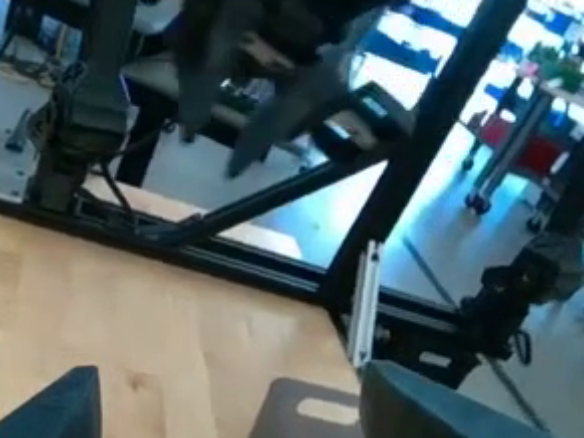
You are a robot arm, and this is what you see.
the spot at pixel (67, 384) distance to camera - 9.2 centimeters
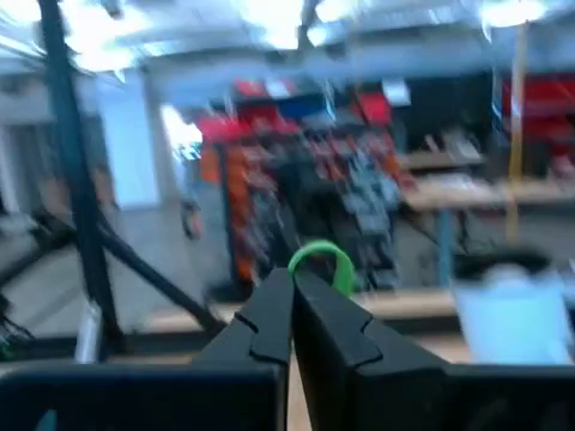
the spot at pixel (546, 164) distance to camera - 241.9 centimeters
